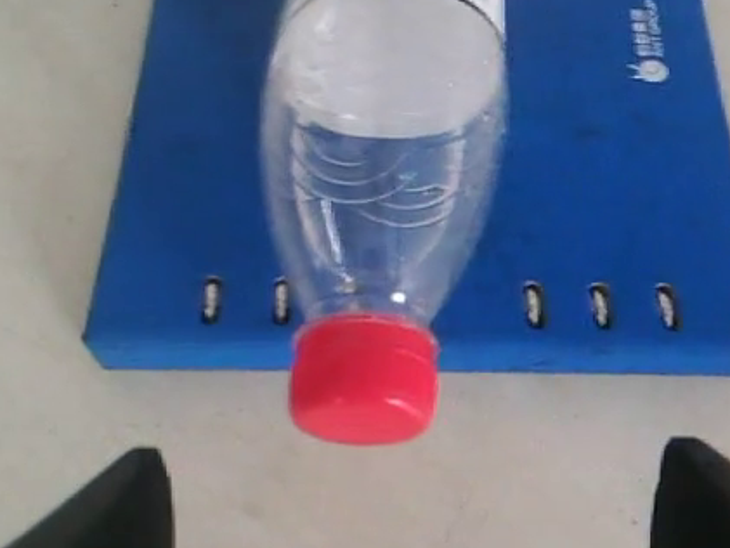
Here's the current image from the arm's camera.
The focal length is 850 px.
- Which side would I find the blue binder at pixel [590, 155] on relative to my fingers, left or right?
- Right
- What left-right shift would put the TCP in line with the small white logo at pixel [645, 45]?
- 7.8 cm to the right
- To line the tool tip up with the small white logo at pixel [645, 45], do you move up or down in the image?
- Up
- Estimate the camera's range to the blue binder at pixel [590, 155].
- 26.3 cm
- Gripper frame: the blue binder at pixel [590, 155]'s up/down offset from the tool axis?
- 1.6 cm up
